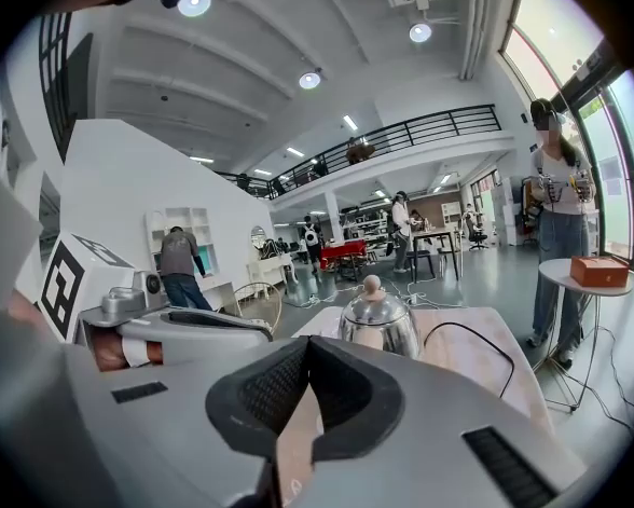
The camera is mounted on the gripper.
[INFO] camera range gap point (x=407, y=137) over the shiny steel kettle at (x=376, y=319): 3.5m
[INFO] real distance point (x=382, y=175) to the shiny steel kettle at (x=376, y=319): 4.9m
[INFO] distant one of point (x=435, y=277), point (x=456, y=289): Point (x=435, y=277)
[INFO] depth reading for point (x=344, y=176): 4.4m
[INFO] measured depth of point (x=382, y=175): 4.1m
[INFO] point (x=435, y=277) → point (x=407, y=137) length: 3.9m
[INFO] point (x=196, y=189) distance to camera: 2.3m
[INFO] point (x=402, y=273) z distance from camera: 3.0m
